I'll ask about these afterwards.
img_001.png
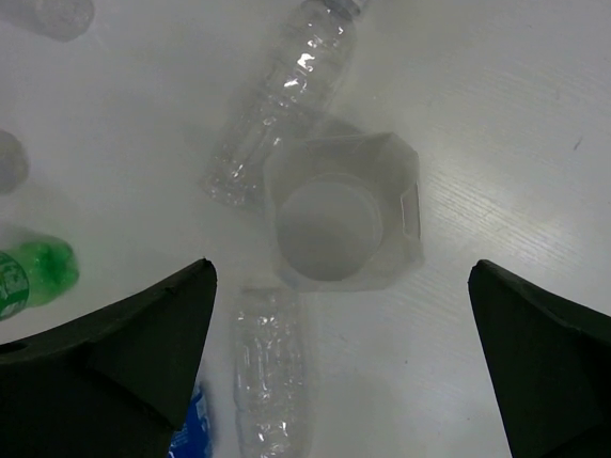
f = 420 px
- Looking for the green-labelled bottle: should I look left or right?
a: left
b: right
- a
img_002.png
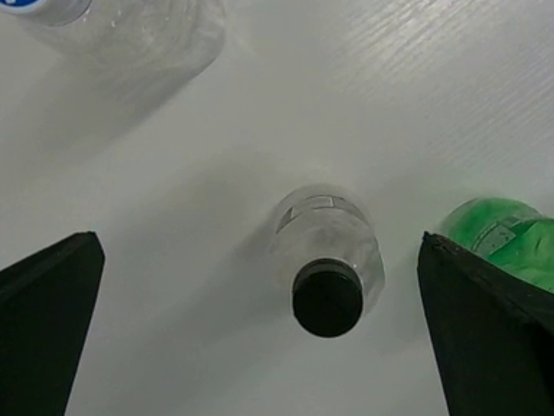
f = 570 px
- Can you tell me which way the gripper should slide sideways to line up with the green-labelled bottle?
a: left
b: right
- b
